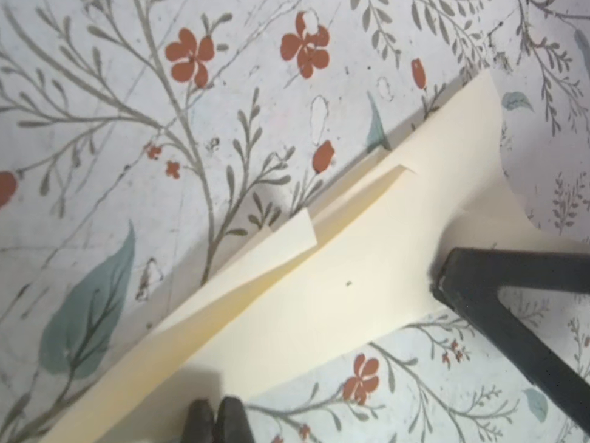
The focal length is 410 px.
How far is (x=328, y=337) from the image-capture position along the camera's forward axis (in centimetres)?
12.6

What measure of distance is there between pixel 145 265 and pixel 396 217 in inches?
3.25

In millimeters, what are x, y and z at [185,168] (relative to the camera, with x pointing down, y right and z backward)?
(-12, -27, -93)

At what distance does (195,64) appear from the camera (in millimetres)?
92

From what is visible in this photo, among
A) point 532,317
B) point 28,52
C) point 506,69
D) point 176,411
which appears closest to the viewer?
point 28,52

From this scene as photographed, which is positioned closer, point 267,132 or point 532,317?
point 267,132

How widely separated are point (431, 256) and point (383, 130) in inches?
1.81

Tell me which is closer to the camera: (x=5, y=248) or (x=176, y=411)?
(x=5, y=248)

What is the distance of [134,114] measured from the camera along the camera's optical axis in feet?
0.276

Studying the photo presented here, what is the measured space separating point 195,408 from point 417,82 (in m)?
0.116

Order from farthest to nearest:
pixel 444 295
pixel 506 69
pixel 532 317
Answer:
pixel 532 317 → pixel 506 69 → pixel 444 295

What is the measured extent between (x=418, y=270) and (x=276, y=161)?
2.66 inches

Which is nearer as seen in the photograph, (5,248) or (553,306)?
(5,248)

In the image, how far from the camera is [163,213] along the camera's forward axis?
3.57 inches

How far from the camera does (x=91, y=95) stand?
7.8cm

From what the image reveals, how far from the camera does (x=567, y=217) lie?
0.220 meters

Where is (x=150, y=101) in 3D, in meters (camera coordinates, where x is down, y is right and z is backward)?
(-0.025, -0.033, -0.086)

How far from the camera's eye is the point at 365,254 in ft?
0.431

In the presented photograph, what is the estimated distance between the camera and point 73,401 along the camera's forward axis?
0.269 feet

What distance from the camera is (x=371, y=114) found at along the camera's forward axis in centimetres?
13.1

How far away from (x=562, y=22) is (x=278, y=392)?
19.8 centimetres

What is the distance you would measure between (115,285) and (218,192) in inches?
1.25

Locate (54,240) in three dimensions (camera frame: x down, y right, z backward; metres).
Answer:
(0.004, -0.049, -0.076)
